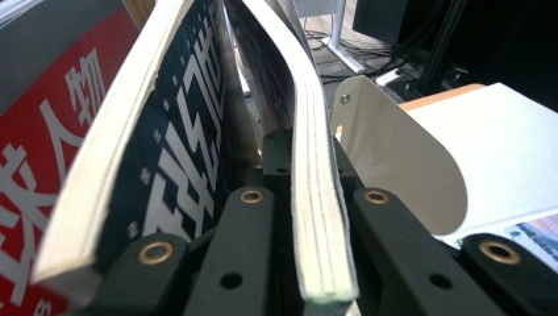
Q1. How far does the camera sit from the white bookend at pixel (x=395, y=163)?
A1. 23.3 centimeters

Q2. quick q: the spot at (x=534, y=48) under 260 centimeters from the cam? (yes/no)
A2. Yes

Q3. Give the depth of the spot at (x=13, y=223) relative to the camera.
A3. 6.7 centimeters

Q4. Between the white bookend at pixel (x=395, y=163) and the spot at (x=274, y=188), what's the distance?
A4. 17.6 centimeters

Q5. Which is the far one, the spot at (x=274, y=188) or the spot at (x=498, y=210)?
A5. The spot at (x=498, y=210)

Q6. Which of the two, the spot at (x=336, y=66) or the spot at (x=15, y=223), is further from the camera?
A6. The spot at (x=336, y=66)

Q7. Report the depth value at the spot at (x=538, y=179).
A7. 38.0 centimeters

